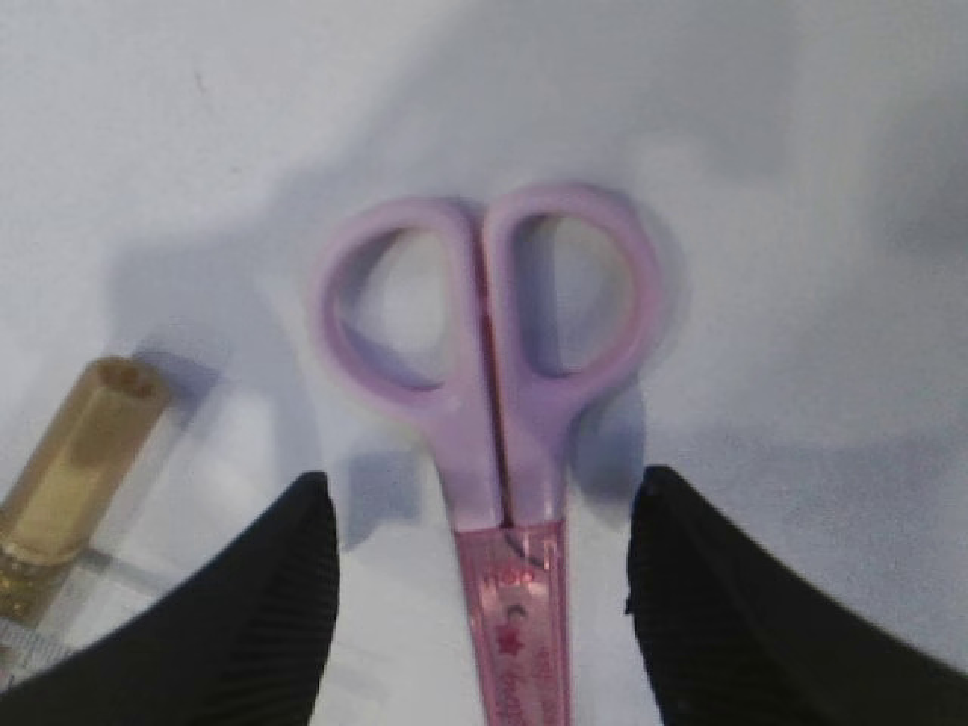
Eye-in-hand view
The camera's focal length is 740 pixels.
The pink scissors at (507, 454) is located 0.008 metres from the end effector's fingertips.
